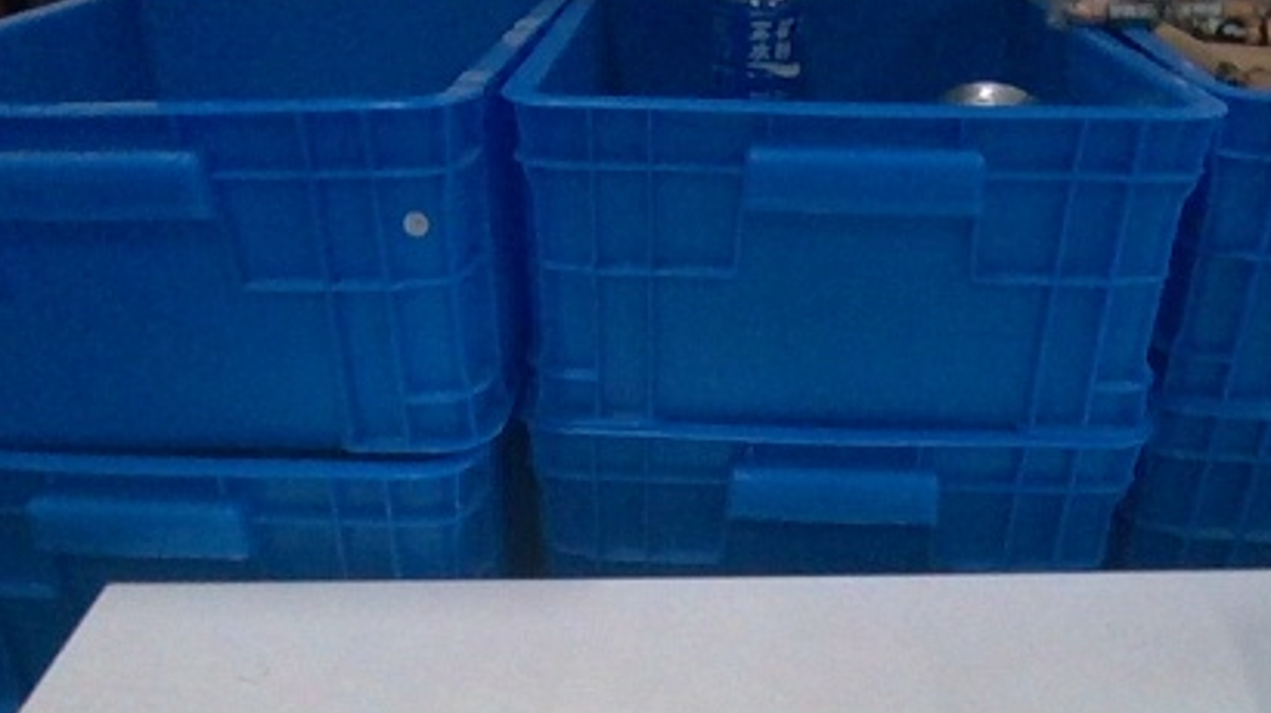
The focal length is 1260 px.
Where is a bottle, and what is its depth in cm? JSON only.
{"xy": [757, 17], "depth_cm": 82.7}
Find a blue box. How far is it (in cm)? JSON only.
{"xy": [190, 218], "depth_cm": 51.9}
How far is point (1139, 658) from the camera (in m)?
0.543
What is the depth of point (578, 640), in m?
0.551
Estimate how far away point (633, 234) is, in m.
0.572
